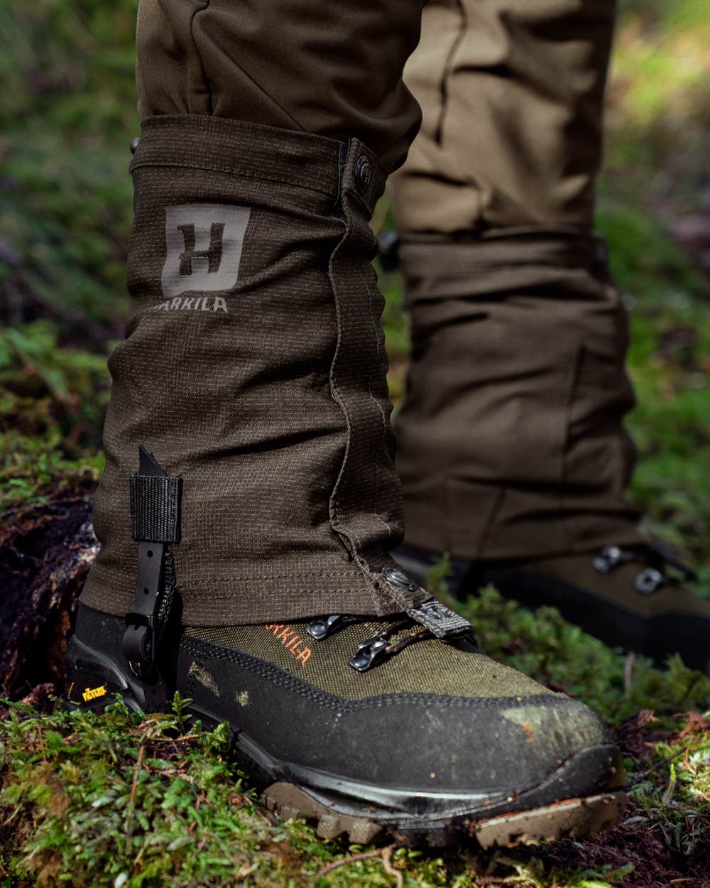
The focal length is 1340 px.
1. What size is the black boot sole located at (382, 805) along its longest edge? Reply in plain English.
Tip to tip, the black boot sole located at (382, 805) measures about 10.3 inches.
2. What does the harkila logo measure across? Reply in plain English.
In reality, the harkila logo is 1.6 inches wide.
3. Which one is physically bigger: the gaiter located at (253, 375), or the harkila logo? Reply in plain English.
Comparing the gaiter located at (253, 375) with the harkila logo by longest dimension, the larger is the gaiter.
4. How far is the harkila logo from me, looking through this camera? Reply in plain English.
Measured from the camera, the harkila logo is 28.2 inches away.
